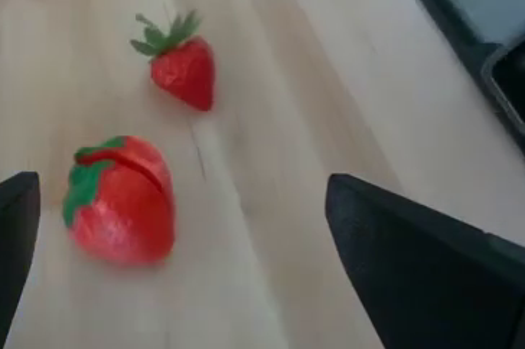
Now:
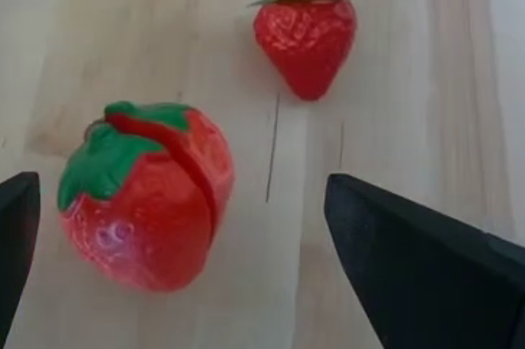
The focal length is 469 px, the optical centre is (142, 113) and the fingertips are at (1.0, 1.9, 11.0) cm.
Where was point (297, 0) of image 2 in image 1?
[168, 51]
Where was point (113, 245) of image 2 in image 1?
[108, 236]
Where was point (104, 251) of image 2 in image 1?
[105, 242]
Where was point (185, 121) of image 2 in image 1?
[122, 142]
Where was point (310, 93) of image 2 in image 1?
[205, 104]
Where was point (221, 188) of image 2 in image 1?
[161, 174]
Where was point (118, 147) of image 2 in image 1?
[89, 174]
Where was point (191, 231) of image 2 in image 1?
[152, 206]
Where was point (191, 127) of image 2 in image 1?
[127, 144]
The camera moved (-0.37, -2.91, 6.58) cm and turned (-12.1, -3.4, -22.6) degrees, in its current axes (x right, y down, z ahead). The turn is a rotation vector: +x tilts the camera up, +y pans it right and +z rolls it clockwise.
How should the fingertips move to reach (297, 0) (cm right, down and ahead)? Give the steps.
Same point in image 1: (168, 51)
Lens distortion: small
With the camera's turn undone = (168, 51) rotated by (12.1, 3.4, 22.6) degrees = (241, -31)
Disparity in x = 241 - 297 = -56 px
Pixels from centre = 241 - 142 = 99 px
Depth = (focal length * move right - pixels from centre * move ahead) / disparity = (469 * (-0.37) - 99 * 6.58) / (-56) = (-173.53 - 651.42) / (-56) = -824.95 / (-56) = 14.7 cm
Right of the camera = (x - centre x) * depth / focal length = (297 - 142) * 14.7 / 469 = 4.9 cm
Down from the camera = (y - centre y) * depth / focal length = (0 - 113) * 14.7 / 469 = -3.5 cm
From the fingertips = (right, down, depth) - fingertips = (4.9, -3.5, 14.7) - (1.0, 1.9, 11.0) = (3.9, -5.4, 3.7) cm
Would closing now pinch that exact spot? no
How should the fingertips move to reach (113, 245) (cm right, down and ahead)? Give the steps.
Same point in image 1: (108, 236)
Lens distortion: small
With the camera's turn undone = (108, 236) rotated by (12.1, 3.4, 22.6) degrees = (112, 120)
Disparity in y = 120 - 245 = -125 px
Pixels from centre = 120 - 113 = 7 px
Depth = (focal length * move down - pixels from centre * move ahead) / disparity = (469 * (-2.91) - 7 * 6.58) / (-125) = (-1364.79 - 46.06) / (-125) = -1410.85 / (-125) = 11.3 cm
Right of the camera = (x - centre x) * depth / focal length = (113 - 142) * 11.3 / 469 = -0.7 cm
Down from the camera = (y - centre y) * depth / focal length = (245 - 113) * 11.3 / 469 = 3.2 cm
From the fingertips = (right, down, depth) - fingertips = (-0.7, 3.2, 11.3) - (1.0, 1.9, 11.0) = (-1.7, 1.3, 0.3) cm
Would closing now pinch that exact spot? maybe
